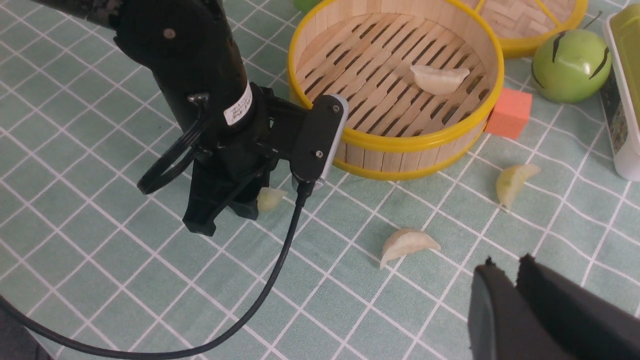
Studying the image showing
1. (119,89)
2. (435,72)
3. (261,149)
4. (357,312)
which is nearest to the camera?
(261,149)

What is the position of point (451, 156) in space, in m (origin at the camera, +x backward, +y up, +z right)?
(-0.464, 0.033, 0.125)

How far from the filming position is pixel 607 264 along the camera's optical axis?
42.3 centimetres

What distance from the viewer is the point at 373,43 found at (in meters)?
0.533

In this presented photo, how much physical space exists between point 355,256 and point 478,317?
340 mm

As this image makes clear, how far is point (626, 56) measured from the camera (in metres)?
0.462

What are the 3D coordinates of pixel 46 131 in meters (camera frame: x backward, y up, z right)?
(-0.511, 0.064, -0.317)

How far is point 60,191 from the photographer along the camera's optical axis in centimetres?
47.3

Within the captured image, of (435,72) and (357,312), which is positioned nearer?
(357,312)

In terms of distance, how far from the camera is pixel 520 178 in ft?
1.475

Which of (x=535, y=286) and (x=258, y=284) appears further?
(x=258, y=284)

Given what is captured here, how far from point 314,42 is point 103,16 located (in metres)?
0.304

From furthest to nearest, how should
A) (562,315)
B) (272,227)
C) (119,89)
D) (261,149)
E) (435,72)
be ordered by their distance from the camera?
(119,89)
(435,72)
(272,227)
(261,149)
(562,315)

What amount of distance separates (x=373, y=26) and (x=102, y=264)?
15.58 inches

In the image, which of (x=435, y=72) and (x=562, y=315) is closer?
(x=562, y=315)

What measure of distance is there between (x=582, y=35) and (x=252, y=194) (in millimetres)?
374

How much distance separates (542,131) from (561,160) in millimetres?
40

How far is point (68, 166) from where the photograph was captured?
48.7 centimetres

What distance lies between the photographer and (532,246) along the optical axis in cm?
43.3

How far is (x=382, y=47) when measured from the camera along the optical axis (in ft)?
1.746

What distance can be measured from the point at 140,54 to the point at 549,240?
38.5 centimetres

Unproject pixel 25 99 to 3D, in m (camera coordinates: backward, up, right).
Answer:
(-0.535, 0.105, -0.357)

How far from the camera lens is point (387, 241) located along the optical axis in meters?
0.423
